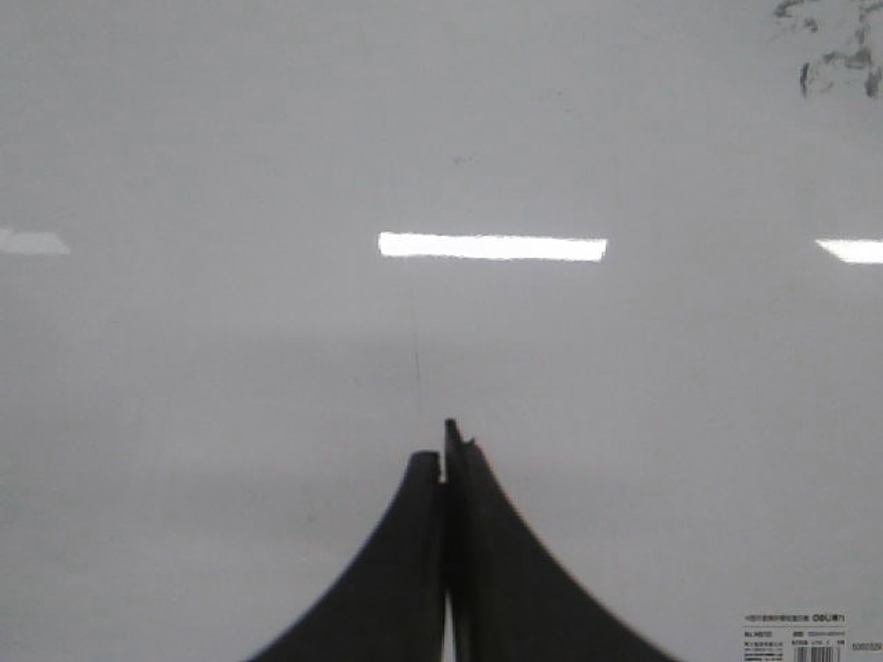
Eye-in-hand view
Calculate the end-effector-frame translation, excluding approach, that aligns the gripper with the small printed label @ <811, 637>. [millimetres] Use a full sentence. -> Relative to where the gripper currently aims, the small printed label @ <811, 637> lies 161 mm to the right and 168 mm down.
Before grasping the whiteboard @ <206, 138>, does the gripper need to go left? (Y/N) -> Y
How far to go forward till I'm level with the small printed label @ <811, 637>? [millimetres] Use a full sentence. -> For the fingertips to be even with the small printed label @ <811, 637>, the arm must advance 135 mm.
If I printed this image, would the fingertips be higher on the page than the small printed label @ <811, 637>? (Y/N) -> Y.
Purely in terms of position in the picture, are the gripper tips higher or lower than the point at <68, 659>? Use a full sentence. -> In the picture, the gripper tips appear higher than the point at <68, 659>.
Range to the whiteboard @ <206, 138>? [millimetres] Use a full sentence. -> Along the camera's viewing axis, the whiteboard @ <206, 138> is 314 mm out.
